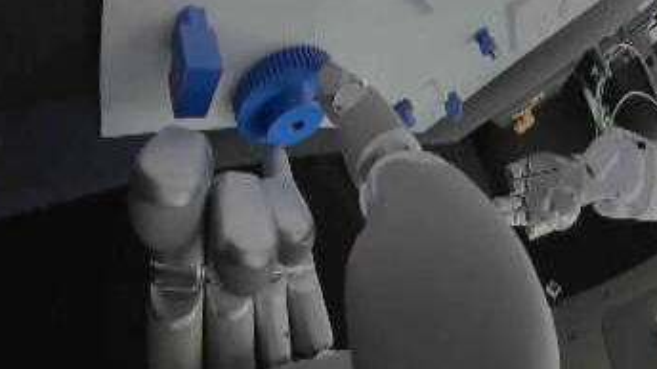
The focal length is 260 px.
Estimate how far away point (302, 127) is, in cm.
14.1
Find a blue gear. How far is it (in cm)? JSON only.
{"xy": [279, 98], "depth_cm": 12.0}
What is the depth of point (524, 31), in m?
0.188
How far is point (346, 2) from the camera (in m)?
0.104
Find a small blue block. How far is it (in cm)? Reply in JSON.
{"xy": [193, 60], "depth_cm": 6.5}
